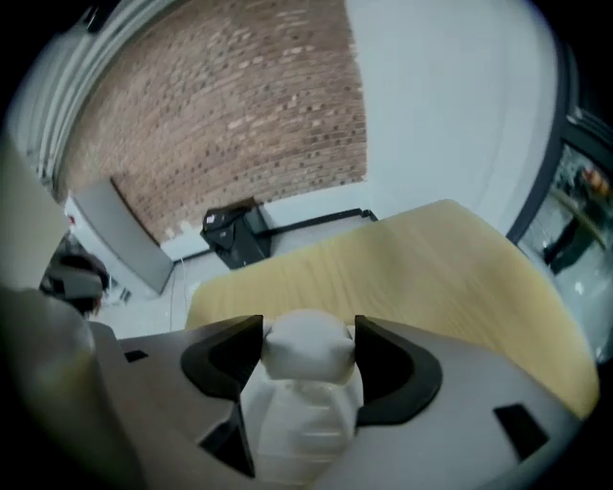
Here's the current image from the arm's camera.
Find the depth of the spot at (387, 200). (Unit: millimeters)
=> Close to 1021 millimeters.
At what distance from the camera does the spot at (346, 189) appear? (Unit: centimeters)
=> 132.3 centimeters from the camera.
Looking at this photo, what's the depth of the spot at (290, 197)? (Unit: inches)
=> 52.9 inches, roughly.
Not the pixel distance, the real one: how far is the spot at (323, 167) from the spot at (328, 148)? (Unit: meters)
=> That's roughly 0.161 meters.
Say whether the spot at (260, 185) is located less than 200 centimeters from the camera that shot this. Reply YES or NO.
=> YES
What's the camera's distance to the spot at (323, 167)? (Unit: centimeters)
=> The camera is 117.7 centimeters from the spot at (323, 167).
